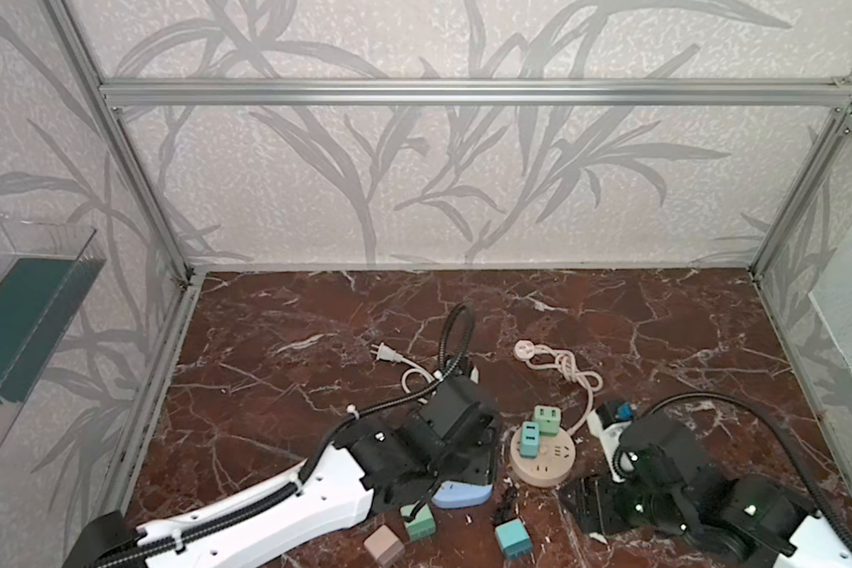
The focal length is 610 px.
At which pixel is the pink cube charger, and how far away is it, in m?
(384, 547), 0.854 m
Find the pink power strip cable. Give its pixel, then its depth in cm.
(538, 358), 109.6 cm
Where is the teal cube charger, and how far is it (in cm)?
(515, 542), 86.2 cm
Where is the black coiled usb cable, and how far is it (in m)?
(508, 508), 0.907 m
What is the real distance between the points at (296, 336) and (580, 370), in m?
0.522
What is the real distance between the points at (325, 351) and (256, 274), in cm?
26.1
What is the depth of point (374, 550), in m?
0.853
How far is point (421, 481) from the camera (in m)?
0.564
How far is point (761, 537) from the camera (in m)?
0.518
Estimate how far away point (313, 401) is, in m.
1.045
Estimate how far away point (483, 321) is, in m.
1.162
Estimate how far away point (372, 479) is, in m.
0.530
